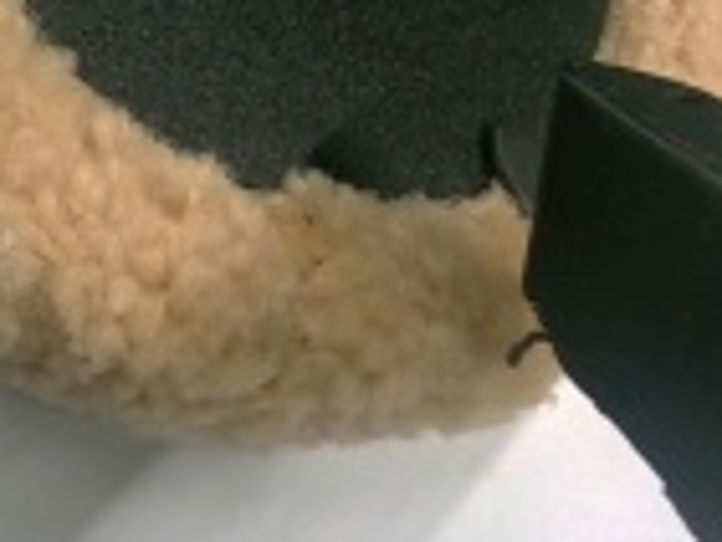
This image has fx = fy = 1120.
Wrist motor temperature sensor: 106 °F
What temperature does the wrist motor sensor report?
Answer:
The wrist motor sensor reports 106 °F.
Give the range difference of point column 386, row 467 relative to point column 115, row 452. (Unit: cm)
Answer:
2.2 centimetres
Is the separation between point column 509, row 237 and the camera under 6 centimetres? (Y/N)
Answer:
N
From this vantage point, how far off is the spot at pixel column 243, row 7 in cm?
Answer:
10.1 centimetres
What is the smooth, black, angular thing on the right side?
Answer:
part of the gripper
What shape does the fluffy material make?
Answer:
It makes a thick, curved band.
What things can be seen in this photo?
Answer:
fluffy beige material, dark speckled surface, black gripper part, white surface
